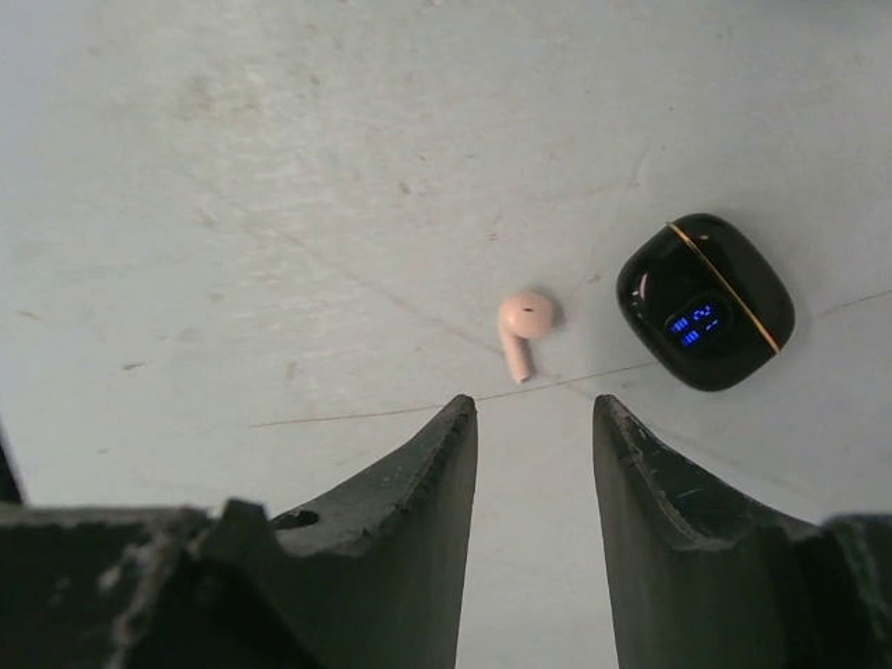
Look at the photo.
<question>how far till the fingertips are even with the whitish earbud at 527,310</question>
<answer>5.0 centimetres</answer>
